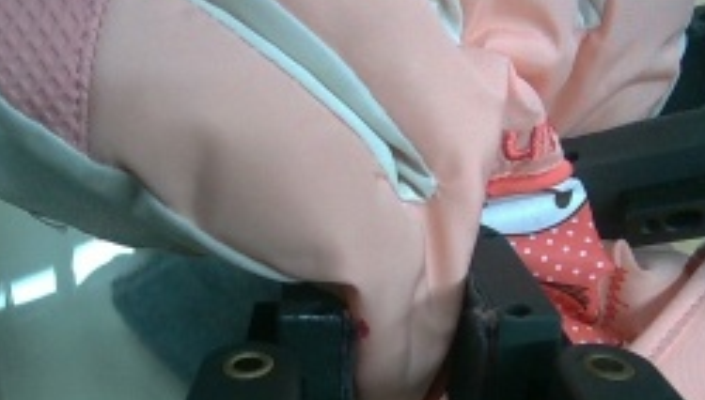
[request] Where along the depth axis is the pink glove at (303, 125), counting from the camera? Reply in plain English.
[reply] Its depth is about 7.4 cm.
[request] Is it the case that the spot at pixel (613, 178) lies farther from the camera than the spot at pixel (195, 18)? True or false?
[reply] True
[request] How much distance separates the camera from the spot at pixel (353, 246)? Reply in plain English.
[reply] Roughly 7.7 cm.
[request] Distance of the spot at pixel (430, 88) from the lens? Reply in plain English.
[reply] 8.1 cm from the camera.
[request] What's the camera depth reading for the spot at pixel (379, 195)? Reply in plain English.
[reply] 7.8 cm.
